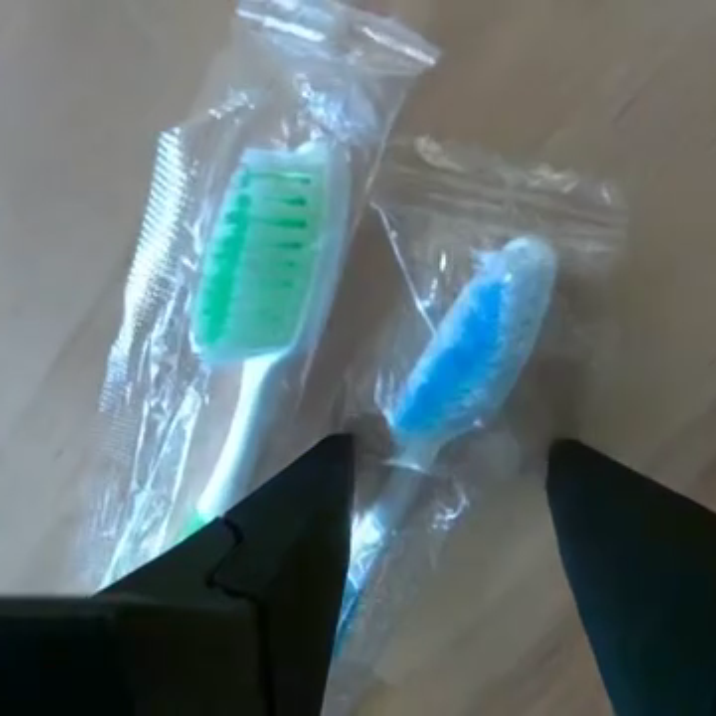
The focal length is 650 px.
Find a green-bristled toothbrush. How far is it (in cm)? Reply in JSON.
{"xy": [241, 259], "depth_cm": 8.5}
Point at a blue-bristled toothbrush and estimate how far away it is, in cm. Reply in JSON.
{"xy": [464, 368], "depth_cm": 9.2}
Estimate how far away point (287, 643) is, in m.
0.065
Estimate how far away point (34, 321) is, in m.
0.095
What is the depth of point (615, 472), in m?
0.088
